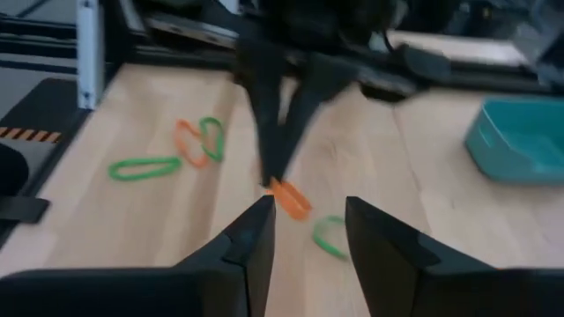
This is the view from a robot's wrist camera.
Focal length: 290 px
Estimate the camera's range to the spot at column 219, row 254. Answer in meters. 0.063 m
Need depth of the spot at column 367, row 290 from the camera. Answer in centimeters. 8.2 cm
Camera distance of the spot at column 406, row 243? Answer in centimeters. 7.0 cm
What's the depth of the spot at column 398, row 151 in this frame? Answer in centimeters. 38.0 cm
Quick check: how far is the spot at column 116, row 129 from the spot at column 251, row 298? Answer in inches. 14.3 in
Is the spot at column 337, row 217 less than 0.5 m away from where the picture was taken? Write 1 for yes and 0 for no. 1
